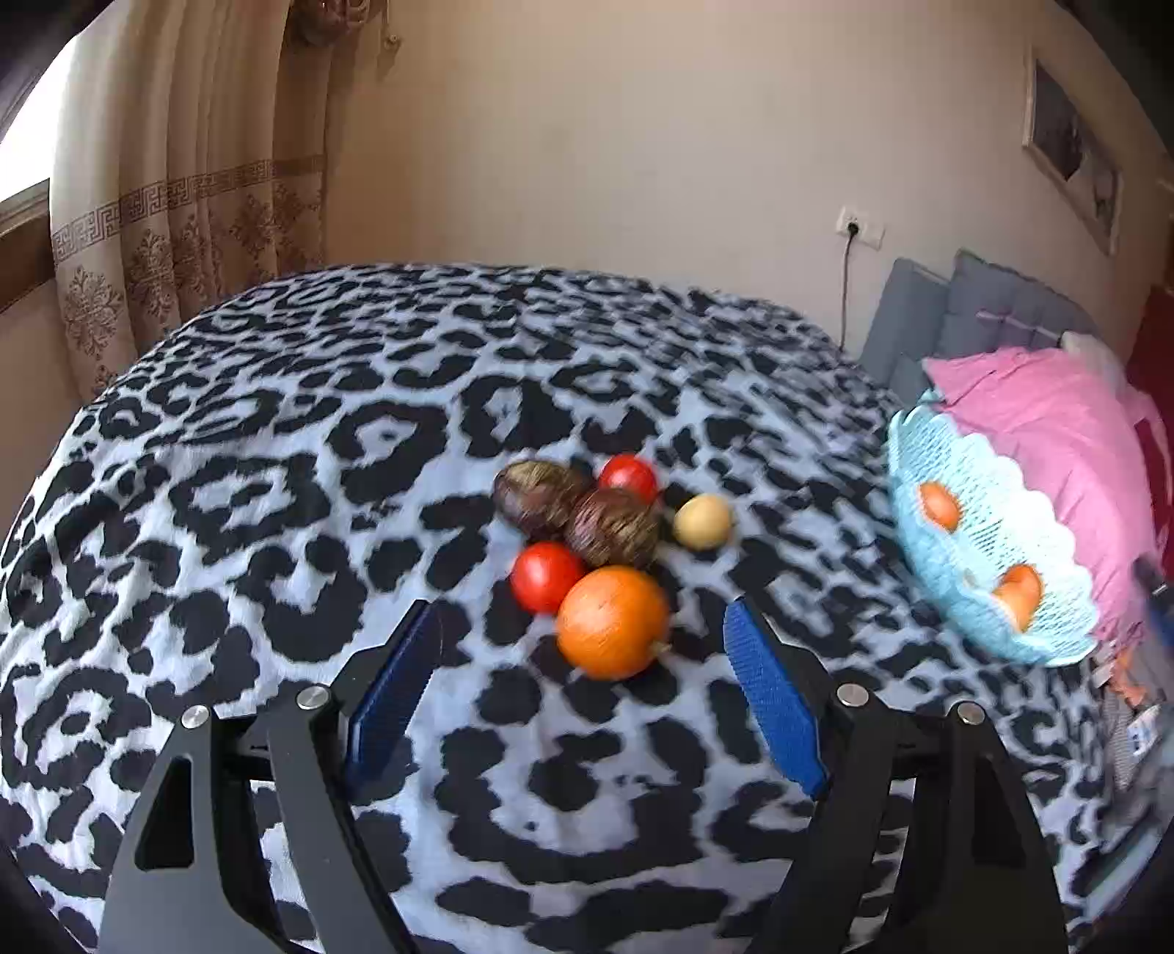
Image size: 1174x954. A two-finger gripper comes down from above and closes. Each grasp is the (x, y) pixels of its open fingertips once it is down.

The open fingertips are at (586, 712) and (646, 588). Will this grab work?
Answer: Yes

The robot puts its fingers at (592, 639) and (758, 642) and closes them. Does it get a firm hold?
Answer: No

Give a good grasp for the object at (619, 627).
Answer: [[543, 713], [649, 572]]

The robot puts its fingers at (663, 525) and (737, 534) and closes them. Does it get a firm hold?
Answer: Yes

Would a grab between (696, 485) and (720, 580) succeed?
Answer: Yes

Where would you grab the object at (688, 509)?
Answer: [[693, 486], [715, 578]]

